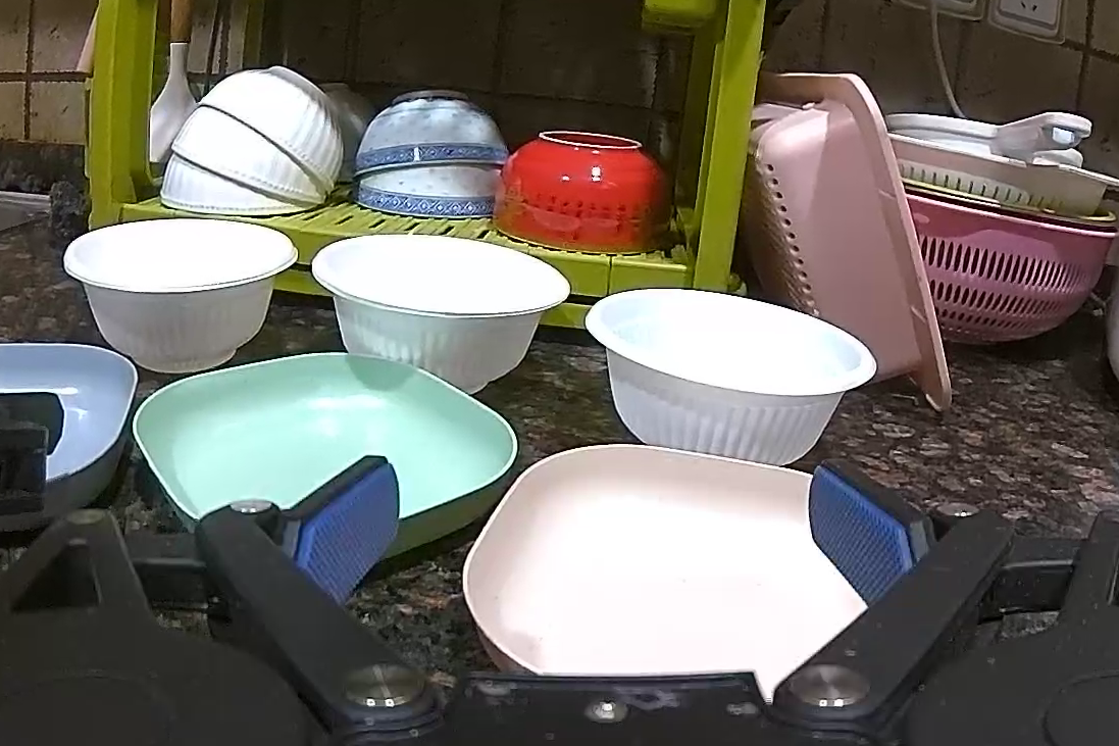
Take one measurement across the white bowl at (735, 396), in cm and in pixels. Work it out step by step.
Actual size ≈ 9.7 cm
Edge pixels: (607, 356), (843, 394)
Size in pixels = √((843 - 607)² + (394 - 356)²) = 239 px
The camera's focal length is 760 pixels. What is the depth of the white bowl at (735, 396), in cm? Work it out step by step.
Depth = focal length · actual size / size in pixels = 760 · 9.7 / 239 = 30.8 cm
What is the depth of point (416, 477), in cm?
28.7
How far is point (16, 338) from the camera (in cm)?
34.4
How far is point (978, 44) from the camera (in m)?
0.682
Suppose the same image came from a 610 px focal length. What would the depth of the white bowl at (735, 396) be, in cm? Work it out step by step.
Depth = focal length · actual size / size in pixels = 610 · 9.7 / 239 = 24.8 cm
